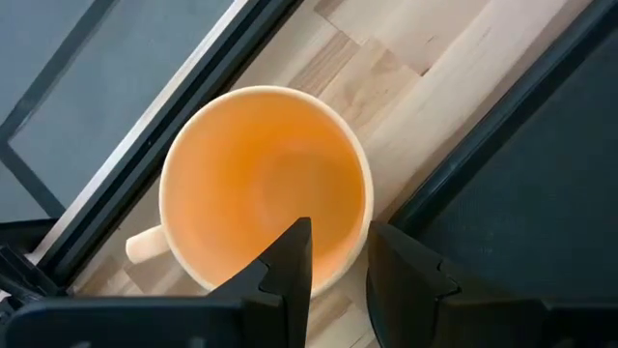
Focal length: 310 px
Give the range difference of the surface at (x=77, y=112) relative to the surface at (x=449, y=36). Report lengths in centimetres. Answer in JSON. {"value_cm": 95.9}
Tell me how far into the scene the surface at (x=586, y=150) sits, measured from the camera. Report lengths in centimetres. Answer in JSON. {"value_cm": 19.3}
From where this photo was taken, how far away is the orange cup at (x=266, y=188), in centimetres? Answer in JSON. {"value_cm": 19.1}
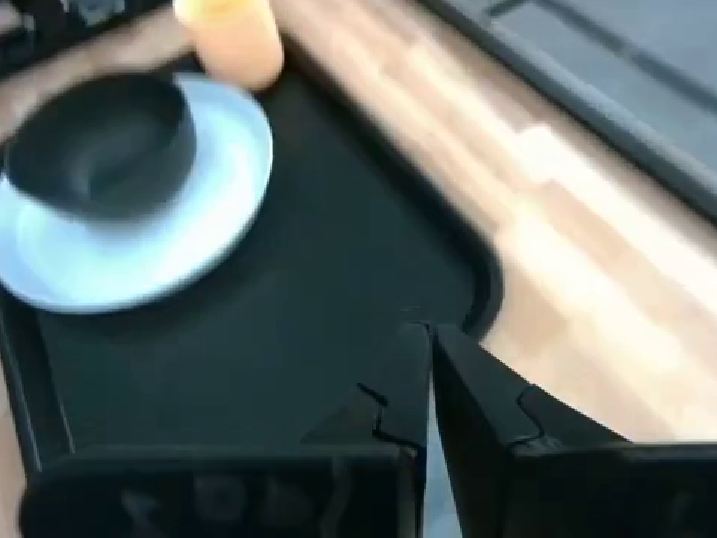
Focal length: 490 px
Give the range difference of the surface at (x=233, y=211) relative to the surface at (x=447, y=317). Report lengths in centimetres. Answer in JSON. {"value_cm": 7.5}
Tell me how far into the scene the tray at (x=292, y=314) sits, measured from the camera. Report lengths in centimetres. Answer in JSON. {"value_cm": 37.8}
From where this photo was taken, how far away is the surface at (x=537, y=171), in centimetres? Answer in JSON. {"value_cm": 40.8}
